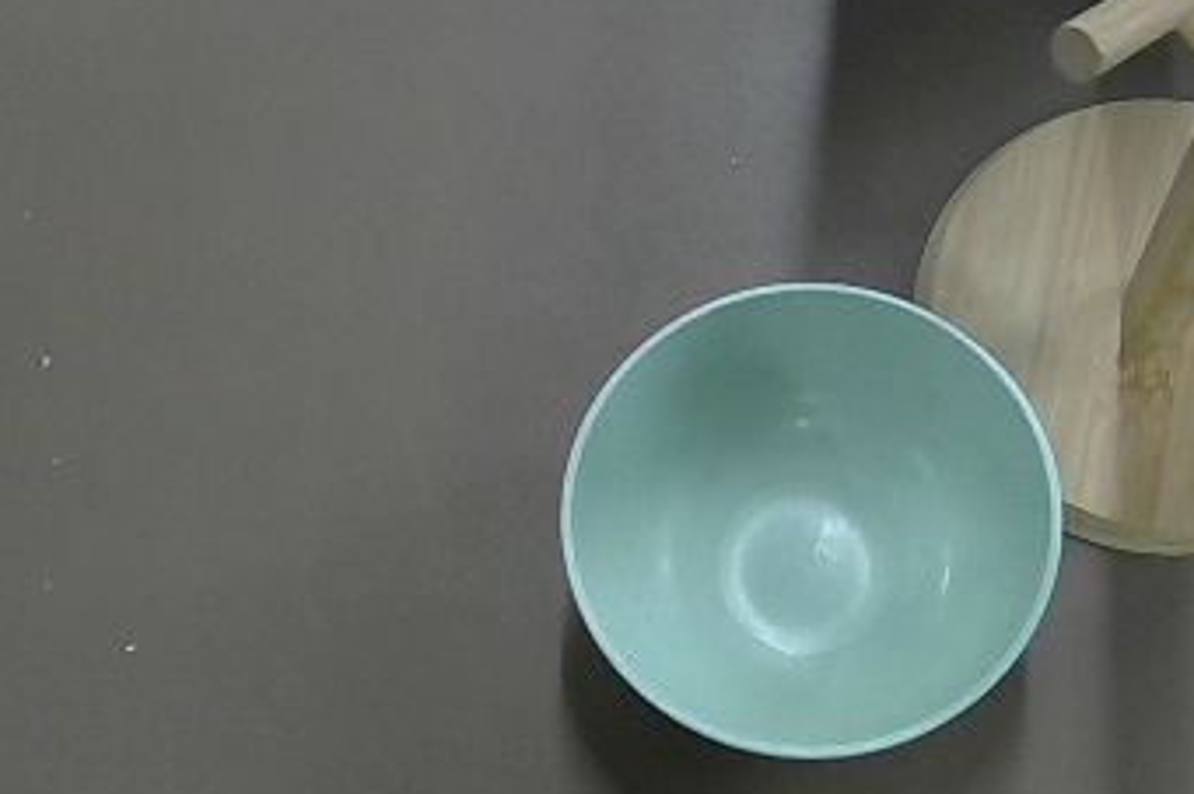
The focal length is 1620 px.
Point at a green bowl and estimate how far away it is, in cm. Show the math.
Position in the image: (814, 484)
Opposite edges: (561, 521), (1059, 521)
Apparent size = 1059 - 561 = 498 px
Actual size ≈ 13.4 cm
Distance from the camera = focal length * actual size / apparent size = 1620 * 13.4 / 498 = 43.6 cm
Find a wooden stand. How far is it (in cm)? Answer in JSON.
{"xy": [1188, 292], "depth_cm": 45.5}
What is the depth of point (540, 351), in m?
0.516
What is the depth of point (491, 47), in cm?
55.4
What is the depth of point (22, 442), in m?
0.513
